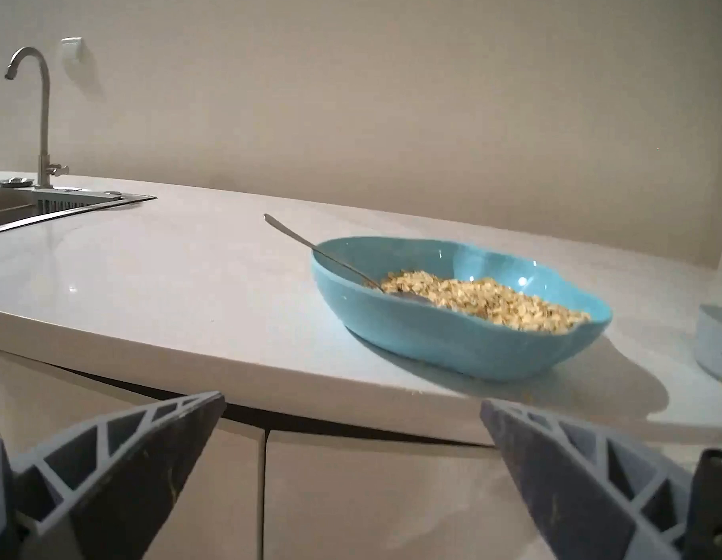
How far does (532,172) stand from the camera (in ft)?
3.677

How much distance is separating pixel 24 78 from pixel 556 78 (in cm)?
165.7

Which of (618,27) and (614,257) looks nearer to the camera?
(614,257)

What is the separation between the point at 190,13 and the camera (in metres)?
1.001

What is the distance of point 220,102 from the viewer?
1079 mm

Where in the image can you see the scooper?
(312, 246)

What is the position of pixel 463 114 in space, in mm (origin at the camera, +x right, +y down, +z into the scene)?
(293, -470, 1079)

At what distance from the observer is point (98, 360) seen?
0.781 feet

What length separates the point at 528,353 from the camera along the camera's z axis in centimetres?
22.2

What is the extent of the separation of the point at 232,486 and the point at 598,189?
1.268 meters

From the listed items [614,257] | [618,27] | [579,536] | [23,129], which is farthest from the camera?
[23,129]

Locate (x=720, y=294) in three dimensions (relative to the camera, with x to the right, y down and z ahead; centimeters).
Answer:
(71.5, 2.5, 66.8)

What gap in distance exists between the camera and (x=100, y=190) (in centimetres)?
80.5

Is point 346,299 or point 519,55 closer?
point 346,299

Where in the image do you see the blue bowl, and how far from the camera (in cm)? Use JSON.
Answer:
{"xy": [453, 346], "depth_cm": 22.7}

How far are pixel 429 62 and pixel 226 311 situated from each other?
1015 millimetres

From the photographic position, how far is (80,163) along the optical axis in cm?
113.2

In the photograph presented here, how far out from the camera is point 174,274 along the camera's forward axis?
36.1 cm

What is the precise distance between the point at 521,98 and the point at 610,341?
942 millimetres
